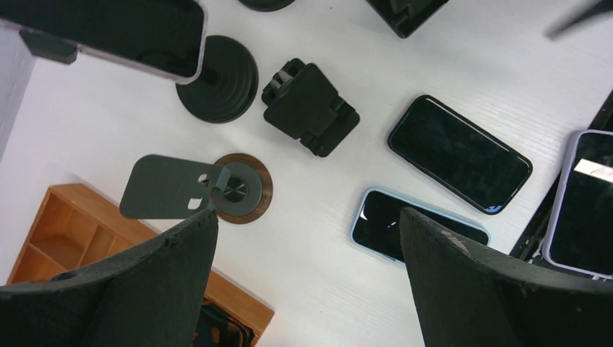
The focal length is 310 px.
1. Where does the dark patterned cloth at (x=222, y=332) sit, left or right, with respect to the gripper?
Left.
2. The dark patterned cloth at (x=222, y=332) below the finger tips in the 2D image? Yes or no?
Yes.
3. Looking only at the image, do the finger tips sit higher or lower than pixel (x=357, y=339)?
Higher.
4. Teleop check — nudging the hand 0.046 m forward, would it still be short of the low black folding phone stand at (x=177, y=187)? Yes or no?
Yes.
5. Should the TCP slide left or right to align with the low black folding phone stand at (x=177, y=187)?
Left.
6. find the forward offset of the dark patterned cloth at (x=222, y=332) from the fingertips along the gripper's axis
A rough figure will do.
1 cm.
